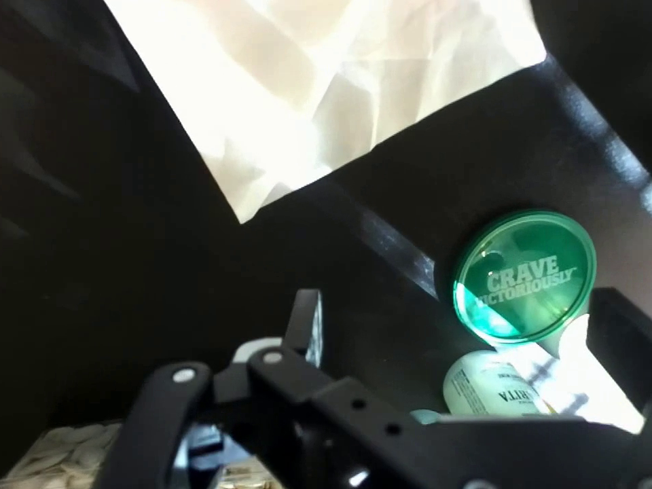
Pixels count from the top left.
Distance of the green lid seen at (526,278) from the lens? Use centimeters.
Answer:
28.3 cm.
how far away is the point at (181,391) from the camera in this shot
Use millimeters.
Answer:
103 mm.
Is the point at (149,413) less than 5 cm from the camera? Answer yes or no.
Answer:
No.
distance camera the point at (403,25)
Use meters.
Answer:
0.222 m.
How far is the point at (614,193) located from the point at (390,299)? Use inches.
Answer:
5.6 in.
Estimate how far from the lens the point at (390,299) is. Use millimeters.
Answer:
281 mm.
